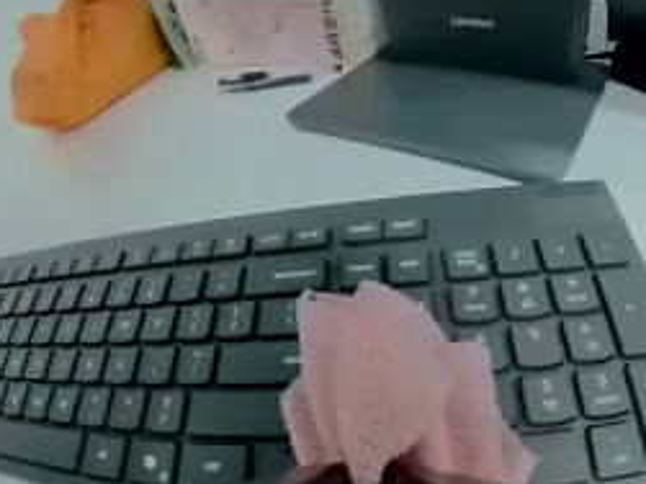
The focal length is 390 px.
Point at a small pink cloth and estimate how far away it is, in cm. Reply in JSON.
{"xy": [384, 392], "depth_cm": 10.7}
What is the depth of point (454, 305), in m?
0.140
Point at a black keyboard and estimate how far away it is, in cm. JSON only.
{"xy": [132, 364], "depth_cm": 14.8}
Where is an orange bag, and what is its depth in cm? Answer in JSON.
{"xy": [86, 55], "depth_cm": 40.6}
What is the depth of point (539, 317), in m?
0.133
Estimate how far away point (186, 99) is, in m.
0.397
